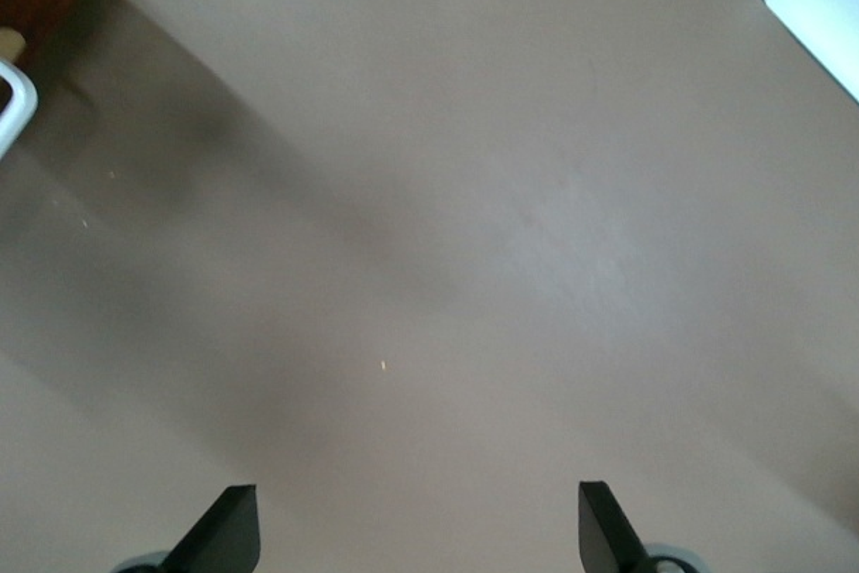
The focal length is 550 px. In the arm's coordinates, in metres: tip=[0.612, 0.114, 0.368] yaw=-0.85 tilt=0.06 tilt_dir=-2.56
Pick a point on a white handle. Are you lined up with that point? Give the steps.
White handle: pixel (23, 98)
Going straight down, the gripper lands at: (442, 290)
Error right in the picture ≈ -0.275 m
Error up in the picture ≈ 0.158 m
Picture right, in the arm's axes = (cos(yaw), sin(yaw)) = (cos(-0.85), sin(-0.85)) = (0.660, -0.751)
Picture up, in the arm's axes = (-sin(yaw), cos(yaw)) = (0.751, 0.660)
Move = error right * picture right + error up * picture up = -0.275 * (0.660, -0.751) + 0.158 * (0.751, 0.660) = (-0.063, 0.311) m
New position = tip + move = (0.612, 0.114) + (-0.063, 0.311) = (0.549, 0.425) m
Distance to move = sqrt((-0.063)^2 + 0.311^2) = 0.317 m
Lined up (within 0.02 m)? 0.317 >= 0.02, so no
